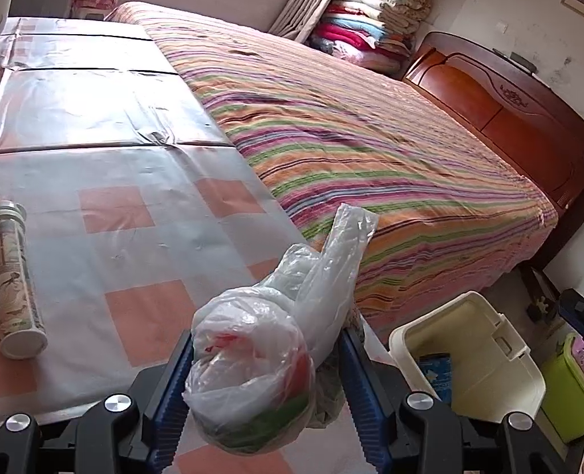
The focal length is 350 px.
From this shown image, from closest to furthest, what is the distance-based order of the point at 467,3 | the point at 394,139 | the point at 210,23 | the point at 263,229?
the point at 263,229 < the point at 394,139 < the point at 210,23 < the point at 467,3

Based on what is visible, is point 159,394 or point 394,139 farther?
point 394,139

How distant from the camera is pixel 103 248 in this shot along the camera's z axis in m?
0.223

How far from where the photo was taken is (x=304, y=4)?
7.903ft

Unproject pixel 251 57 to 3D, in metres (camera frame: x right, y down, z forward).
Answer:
(-0.100, -0.476, 0.835)

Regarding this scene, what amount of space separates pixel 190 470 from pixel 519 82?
8.322ft

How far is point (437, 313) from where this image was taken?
0.322 meters

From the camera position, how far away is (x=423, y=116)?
145.3cm

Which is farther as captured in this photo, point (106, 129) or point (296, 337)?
point (106, 129)

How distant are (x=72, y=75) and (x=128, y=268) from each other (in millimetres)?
381

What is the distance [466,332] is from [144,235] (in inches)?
15.48

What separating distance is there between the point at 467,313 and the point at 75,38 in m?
0.837

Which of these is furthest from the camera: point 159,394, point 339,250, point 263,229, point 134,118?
point 134,118

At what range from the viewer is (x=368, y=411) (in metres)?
0.078

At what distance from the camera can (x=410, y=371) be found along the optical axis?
9.89 inches

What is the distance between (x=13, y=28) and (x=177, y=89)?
1.577 ft

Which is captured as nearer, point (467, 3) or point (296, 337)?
point (296, 337)

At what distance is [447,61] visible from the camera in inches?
84.90

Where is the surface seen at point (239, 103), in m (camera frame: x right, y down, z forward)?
(-0.082, -0.217, 0.537)

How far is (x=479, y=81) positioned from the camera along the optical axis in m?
1.993

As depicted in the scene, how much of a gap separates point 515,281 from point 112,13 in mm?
2424

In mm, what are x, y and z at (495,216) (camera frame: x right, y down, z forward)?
(519, -56, 785)

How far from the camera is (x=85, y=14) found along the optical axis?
5.078 feet
